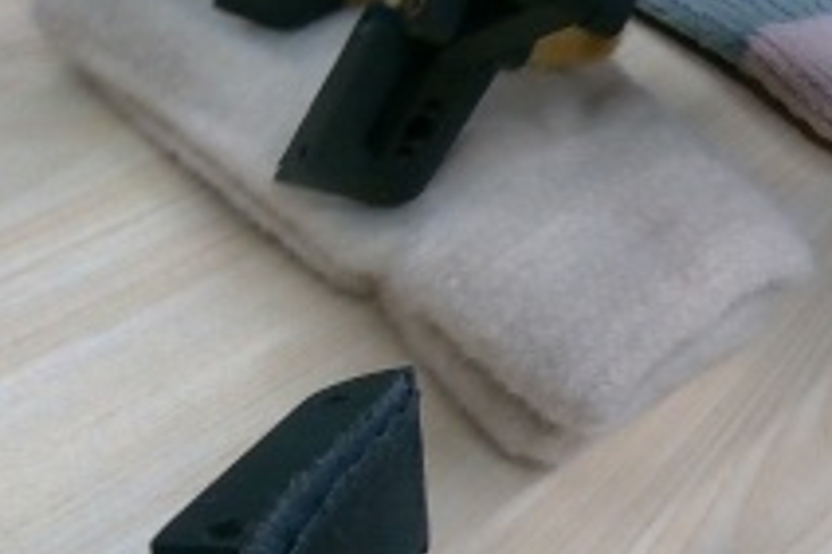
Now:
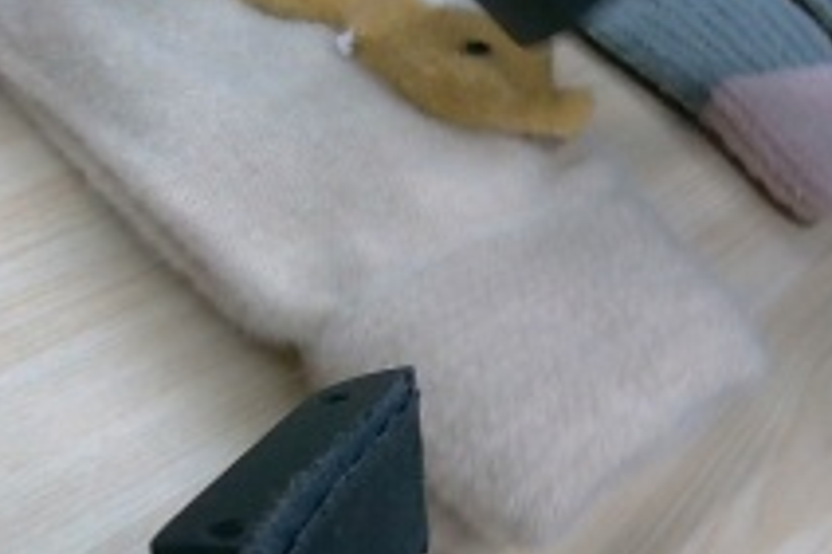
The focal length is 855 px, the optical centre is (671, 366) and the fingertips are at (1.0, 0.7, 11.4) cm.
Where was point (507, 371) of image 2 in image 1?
[559, 272]
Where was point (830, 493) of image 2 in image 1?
out of view
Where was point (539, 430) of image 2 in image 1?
[592, 319]
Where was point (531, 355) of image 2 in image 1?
[581, 258]
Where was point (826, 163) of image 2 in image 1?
out of view
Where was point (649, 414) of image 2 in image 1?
[697, 301]
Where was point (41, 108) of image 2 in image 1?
[133, 101]
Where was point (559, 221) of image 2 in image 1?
[600, 144]
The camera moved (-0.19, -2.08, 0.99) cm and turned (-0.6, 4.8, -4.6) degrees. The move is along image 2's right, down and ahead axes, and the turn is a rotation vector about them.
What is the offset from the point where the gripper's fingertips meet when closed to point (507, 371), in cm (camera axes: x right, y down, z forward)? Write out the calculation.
In image 1: (559, 272)
Lens distortion: small
With the camera's turn undone = (559, 272) rotated by (0.6, -4.8, 4.6) degrees = (493, 250)
Shift in y = 250 - 371 = -121 px
Pixels from centre = 250 - 366 = -116 px
Depth = (focal length * move down - pixels from centre * move ahead) / shift = (855 * (-2.08) - (-116) * 0.99) / (-121) = (-1778.4 - (-114.84)) / (-121) = -1663.56 / (-121) = 13.7 cm
Right of the camera = (x - centre x) * depth / focal length = (507 - 671) * 13.7 / 855 = -2.6 cm
Down from the camera = (y - centre y) * depth / focal length = (371 - 366) * 13.7 / 855 = 0.1 cm
From the fingertips = (right, down, depth) - fingertips = (-2.6, 0.1, 13.7) - (1.0, 0.7, 11.4) = (-3.6, -0.6, 2.3) cm
Would closing now pinch that exact spot? no
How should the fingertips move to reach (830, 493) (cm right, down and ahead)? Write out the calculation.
In image 1: out of view, so can't triangulate
Estimated depth: about 20.4 cm
Right of the camera = (x - centre x) * depth / focal length = (830 - 671) * 20.4 / 855 = 3.8 cm
Down from the camera = (y - centre y) * depth / focal length = (493 - 366) * 20.4 / 855 = 3.0 cm
From the fingertips = (right, down, depth) - fingertips = (3.8, 3.0, 20.4) - (1.0, 0.7, 11.4) = (2.8, 2.3, 9.0) cm
Would closing now pinch that exact spot? no
